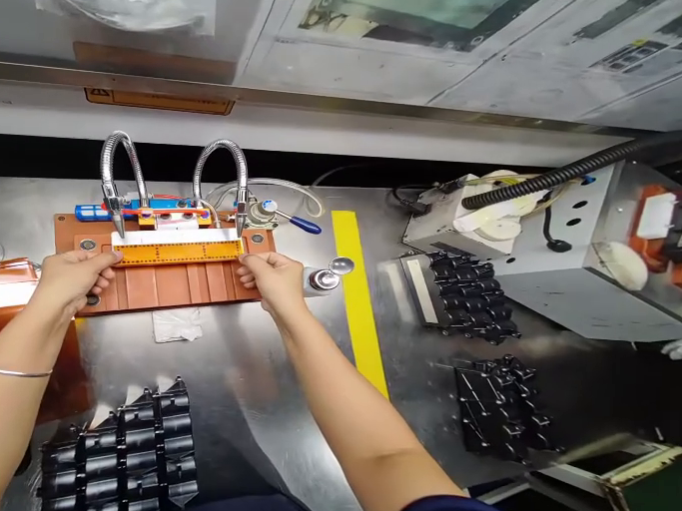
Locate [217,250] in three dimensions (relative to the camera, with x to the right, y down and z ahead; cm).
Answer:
(-15.2, -1.0, 38.3)

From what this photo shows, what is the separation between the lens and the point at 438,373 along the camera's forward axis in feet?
2.265

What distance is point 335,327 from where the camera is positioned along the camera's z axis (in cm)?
58.7

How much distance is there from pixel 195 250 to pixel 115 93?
232 mm

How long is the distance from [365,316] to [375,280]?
0.093m

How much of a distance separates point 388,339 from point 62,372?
53.2cm

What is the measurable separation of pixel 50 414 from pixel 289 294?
1.290 feet

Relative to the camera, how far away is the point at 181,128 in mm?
333

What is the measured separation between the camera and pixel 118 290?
0.327m

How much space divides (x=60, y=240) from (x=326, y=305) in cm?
46.0

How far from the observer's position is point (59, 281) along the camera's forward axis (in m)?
0.232

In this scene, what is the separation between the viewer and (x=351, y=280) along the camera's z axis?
615 millimetres

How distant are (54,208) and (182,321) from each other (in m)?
0.302

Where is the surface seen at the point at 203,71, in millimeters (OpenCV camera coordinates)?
(-113, -211, 255)

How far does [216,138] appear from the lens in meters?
0.363

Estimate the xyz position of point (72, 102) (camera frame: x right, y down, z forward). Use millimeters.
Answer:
(-252, -204, 246)

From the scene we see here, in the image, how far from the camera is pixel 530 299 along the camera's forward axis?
2.459 feet

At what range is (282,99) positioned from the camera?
0.335 meters
